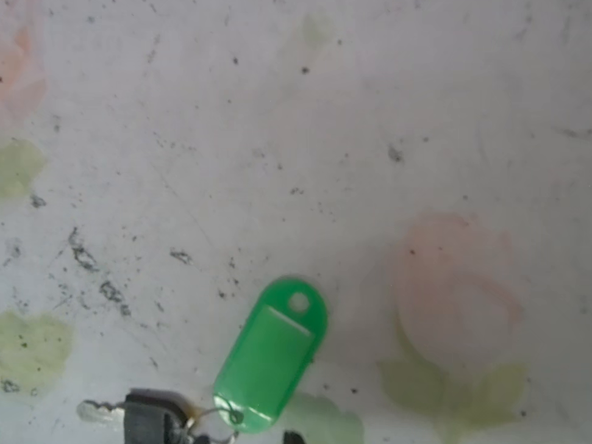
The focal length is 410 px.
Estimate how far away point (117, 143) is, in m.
0.13
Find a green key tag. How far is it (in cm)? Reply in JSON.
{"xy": [284, 330], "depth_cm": 12.4}
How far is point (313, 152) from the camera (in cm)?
11.9
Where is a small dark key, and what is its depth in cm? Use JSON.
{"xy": [154, 416], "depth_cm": 13.2}
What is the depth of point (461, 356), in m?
0.12
